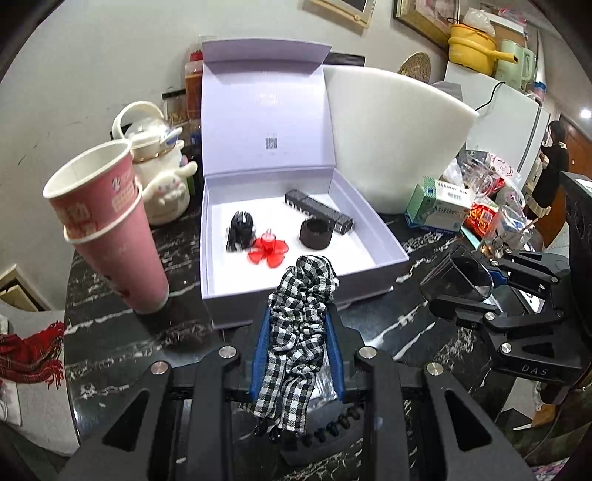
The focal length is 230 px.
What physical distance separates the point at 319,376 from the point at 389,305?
0.126 m

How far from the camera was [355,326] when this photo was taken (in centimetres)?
23.6

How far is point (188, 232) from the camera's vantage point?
31.9 centimetres

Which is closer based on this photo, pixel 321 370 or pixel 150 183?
pixel 321 370

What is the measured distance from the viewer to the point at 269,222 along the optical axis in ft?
1.123

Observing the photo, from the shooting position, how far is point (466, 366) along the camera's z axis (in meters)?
0.196

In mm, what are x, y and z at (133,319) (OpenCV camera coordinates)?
(-191, 81, 210)

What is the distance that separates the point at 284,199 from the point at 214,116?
186 millimetres

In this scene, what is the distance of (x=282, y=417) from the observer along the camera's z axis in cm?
8.6

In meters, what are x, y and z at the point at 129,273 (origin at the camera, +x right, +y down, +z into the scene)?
(-0.149, 0.021, 0.165)

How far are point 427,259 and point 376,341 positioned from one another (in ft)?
0.586

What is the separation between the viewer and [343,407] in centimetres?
17.3

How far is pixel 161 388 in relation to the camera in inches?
2.13

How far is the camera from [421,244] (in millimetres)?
346

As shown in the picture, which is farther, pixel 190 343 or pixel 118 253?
pixel 190 343

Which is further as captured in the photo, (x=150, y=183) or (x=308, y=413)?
(x=150, y=183)

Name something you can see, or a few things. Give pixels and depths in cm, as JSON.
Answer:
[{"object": "table", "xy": [122, 345], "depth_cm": 18.5}, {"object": "black comb", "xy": [326, 429], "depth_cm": 15.8}, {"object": "scrunchie", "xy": [299, 326], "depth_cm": 10.5}, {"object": "white character kettle", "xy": [155, 177], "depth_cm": 25.3}]

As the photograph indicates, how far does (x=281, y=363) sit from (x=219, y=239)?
24.3 centimetres
